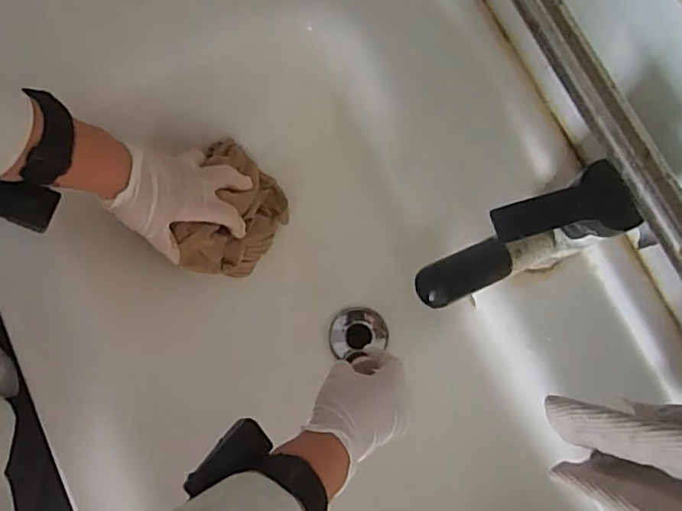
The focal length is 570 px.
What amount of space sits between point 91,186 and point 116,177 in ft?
0.064

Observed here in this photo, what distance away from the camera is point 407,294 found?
60.5 cm

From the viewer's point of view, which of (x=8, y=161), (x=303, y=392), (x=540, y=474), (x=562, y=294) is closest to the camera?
(x=8, y=161)

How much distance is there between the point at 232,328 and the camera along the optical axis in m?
0.611

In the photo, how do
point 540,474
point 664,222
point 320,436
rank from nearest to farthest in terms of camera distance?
point 664,222, point 320,436, point 540,474

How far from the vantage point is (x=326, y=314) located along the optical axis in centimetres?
62.0

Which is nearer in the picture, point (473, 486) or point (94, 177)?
point (94, 177)

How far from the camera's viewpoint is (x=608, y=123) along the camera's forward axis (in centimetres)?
24.5

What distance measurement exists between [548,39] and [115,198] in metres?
0.336

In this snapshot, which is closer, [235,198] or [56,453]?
[56,453]

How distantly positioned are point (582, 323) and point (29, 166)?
44.1cm

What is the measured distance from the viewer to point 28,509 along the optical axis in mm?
482

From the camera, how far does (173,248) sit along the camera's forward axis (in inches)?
20.70

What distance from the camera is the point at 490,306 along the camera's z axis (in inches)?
19.88

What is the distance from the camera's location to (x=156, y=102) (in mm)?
592

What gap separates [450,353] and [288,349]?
171mm

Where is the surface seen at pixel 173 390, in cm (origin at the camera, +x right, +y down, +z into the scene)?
(-16.5, 13.4, 56.3)

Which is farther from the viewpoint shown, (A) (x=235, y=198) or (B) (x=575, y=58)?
(A) (x=235, y=198)

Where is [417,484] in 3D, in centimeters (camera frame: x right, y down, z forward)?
(7.8, 23.4, 58.0)

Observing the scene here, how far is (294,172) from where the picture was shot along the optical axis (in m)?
0.613

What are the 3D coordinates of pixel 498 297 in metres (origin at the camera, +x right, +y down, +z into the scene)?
(0.138, 0.036, 0.498)

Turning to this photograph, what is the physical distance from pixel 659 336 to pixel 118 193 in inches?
17.58

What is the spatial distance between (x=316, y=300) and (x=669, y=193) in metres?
0.429
